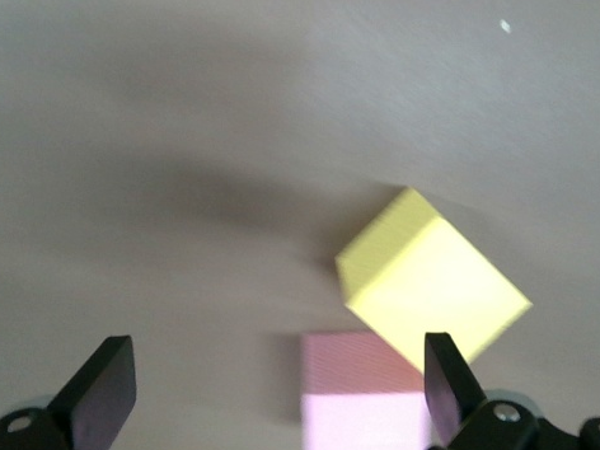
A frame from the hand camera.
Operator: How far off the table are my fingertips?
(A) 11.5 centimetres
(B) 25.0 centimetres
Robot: A
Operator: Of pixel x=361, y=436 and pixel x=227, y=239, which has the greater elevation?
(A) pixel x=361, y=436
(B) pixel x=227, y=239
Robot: A
